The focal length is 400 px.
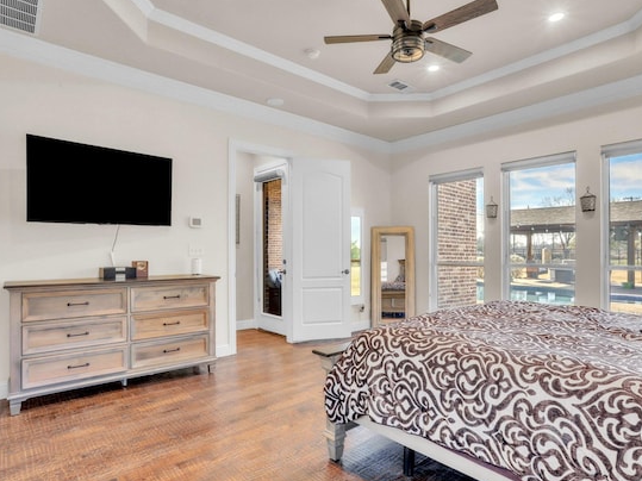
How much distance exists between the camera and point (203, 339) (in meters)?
3.75

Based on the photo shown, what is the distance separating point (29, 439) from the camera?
248cm

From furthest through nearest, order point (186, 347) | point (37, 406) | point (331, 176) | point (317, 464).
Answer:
point (331, 176) > point (186, 347) > point (37, 406) > point (317, 464)

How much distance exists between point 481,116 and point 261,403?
4094 mm

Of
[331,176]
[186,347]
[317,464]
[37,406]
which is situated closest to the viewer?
[317,464]

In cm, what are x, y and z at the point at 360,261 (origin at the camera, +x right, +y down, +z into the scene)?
(57, 30, 576)

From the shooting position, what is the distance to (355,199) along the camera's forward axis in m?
5.76

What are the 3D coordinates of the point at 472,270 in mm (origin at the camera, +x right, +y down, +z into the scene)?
(1996, 402, 5199)

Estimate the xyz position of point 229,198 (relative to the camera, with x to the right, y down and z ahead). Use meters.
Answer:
(-1.01, -0.46, 4.43)

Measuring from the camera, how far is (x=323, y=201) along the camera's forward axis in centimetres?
518

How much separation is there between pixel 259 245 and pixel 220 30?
3158mm

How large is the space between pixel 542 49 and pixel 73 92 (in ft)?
14.1

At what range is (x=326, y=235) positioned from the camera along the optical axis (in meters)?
5.20

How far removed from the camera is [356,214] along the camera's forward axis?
5.76 meters

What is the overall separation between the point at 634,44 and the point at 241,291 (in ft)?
17.2

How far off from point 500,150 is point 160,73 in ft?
12.7

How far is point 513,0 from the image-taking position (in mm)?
3044

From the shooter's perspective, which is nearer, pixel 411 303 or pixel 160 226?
pixel 160 226

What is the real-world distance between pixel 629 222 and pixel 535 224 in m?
0.90

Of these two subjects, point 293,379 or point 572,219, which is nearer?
point 293,379

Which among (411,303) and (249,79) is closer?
(249,79)

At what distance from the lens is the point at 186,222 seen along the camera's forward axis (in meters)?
4.10

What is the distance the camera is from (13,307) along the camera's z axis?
112 inches
